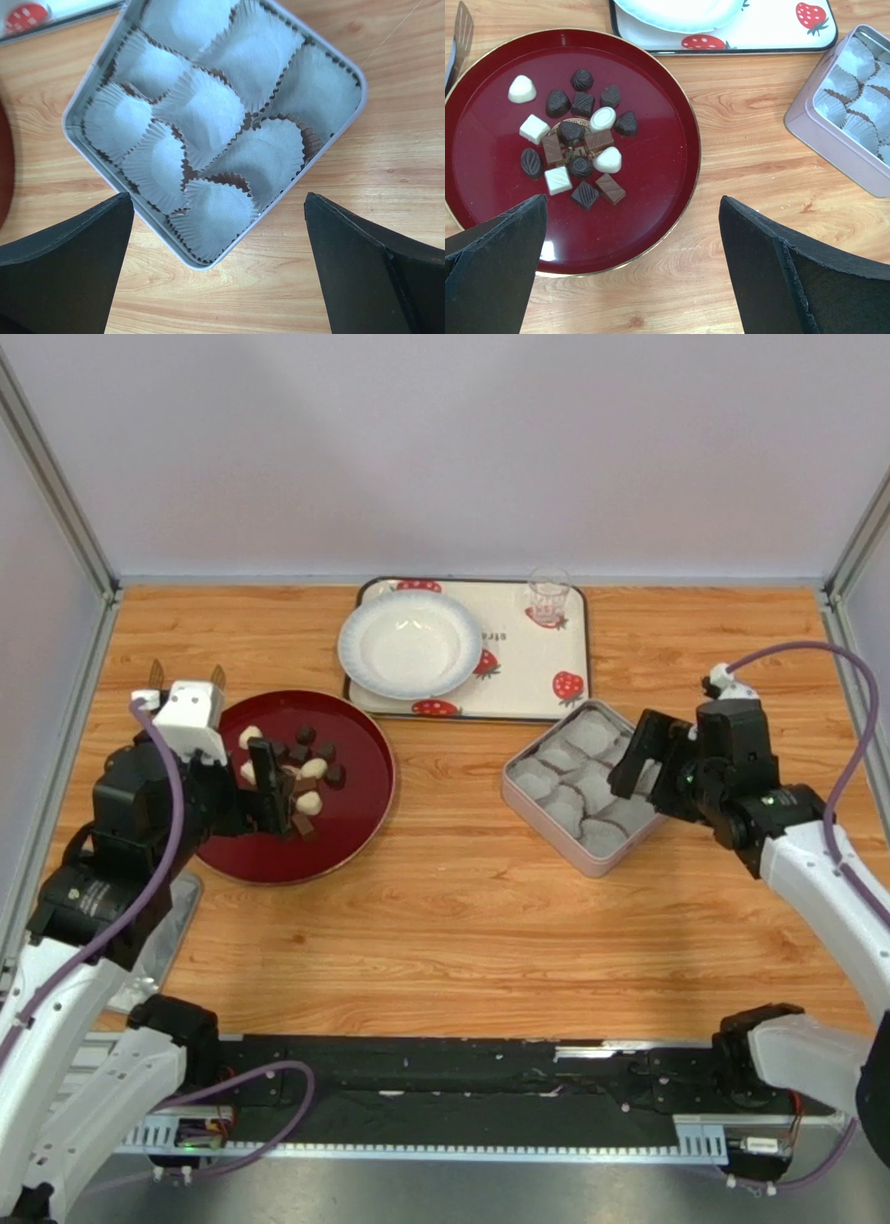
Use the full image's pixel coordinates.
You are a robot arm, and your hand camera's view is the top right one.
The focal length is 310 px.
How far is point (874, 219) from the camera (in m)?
0.418
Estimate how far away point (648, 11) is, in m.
0.420
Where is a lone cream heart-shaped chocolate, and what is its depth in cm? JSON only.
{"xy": [521, 89], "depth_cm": 36.8}
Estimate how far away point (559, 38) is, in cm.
40.1
